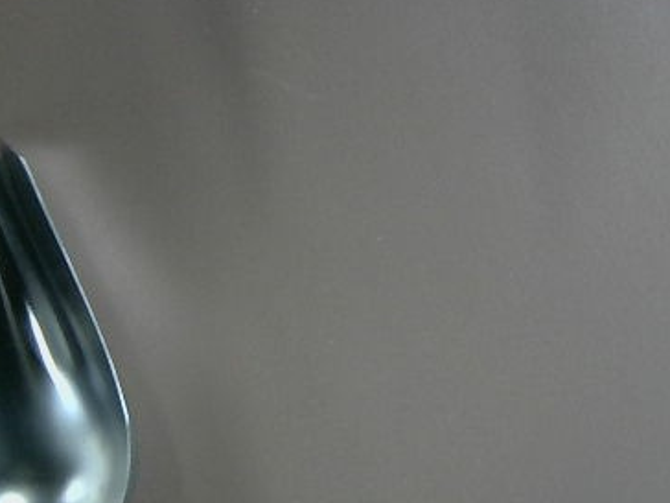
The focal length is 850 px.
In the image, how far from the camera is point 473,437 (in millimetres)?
296

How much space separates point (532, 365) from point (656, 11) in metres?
0.126

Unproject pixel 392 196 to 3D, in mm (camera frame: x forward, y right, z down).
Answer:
(285, 20, -19)

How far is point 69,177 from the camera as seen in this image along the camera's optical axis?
0.290m

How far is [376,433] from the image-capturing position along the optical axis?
11.71 inches

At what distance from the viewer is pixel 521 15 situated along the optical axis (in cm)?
27.5

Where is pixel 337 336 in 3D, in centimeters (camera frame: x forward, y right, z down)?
(29.3, 0.1, 2.9)

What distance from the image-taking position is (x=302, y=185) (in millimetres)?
286

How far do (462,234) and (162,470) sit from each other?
0.433 feet

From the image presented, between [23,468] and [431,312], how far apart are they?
138mm

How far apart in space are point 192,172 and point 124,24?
2.04 inches

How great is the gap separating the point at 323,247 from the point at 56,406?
0.097 m

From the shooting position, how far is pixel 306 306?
0.292 meters

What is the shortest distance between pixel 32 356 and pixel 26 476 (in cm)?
3.7

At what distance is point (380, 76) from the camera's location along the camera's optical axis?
0.280m

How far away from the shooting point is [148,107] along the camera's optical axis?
285mm

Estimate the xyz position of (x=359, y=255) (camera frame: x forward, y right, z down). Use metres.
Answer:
(0.289, 0.009, 0.001)

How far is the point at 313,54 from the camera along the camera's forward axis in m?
0.280
